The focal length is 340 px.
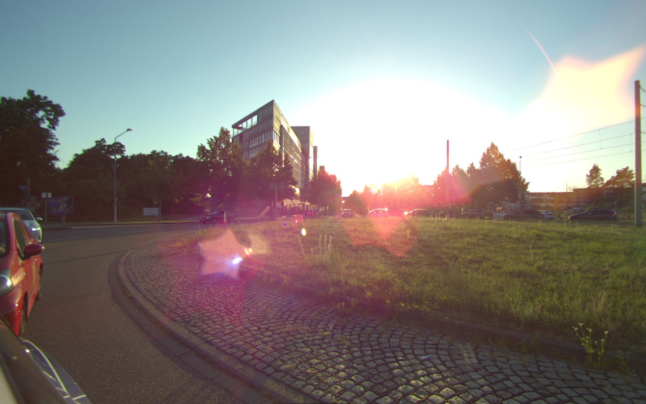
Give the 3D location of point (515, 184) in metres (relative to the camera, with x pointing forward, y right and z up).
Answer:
(63.82, 37.56, 2.96)

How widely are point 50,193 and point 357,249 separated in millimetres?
49003

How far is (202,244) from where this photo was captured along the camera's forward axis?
11176mm

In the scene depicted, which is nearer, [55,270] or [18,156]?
[55,270]

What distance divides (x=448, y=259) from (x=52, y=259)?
11.2 metres

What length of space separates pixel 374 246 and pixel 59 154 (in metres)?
52.9

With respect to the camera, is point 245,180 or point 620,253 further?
point 245,180

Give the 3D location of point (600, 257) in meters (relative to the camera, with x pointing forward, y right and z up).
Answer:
(7.14, 6.01, -1.17)

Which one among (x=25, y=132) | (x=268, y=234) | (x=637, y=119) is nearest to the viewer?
(x=268, y=234)

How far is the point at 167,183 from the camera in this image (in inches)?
1598

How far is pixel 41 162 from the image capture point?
3935 centimetres

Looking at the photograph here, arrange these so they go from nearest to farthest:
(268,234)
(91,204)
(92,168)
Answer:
(268,234), (91,204), (92,168)

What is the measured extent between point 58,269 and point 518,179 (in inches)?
2891

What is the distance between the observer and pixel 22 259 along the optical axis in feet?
12.8

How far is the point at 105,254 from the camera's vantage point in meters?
10.9

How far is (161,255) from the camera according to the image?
995 cm

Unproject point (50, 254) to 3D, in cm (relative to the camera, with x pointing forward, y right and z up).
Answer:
(1134, -902, -175)

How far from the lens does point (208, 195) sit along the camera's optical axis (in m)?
47.5

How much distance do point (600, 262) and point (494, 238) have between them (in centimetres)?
496

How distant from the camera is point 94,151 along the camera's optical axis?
68.4 m

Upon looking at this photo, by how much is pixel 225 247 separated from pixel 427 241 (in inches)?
248

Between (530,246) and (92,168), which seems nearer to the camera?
(530,246)

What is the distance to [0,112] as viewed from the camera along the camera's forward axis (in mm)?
43556
